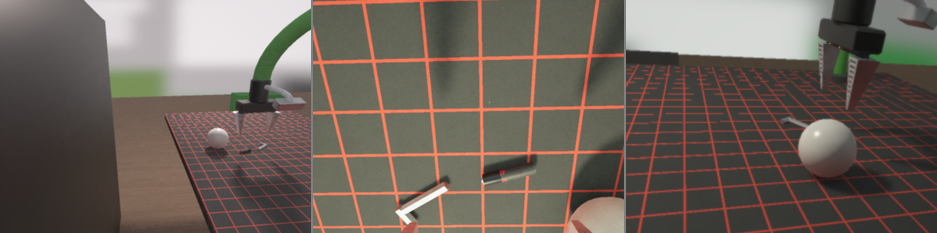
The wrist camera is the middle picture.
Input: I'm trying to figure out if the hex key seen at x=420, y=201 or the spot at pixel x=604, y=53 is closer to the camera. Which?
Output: The spot at pixel x=604, y=53
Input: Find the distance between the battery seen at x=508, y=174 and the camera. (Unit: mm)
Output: Roughly 203 millimetres
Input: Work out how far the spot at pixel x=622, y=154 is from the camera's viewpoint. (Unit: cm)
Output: Roughly 20.4 centimetres
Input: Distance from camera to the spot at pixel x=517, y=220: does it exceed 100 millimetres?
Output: Yes
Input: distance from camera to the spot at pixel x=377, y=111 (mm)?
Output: Roughly 198 millimetres
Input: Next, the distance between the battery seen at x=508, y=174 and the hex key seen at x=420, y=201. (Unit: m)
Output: Roughly 0.081 metres
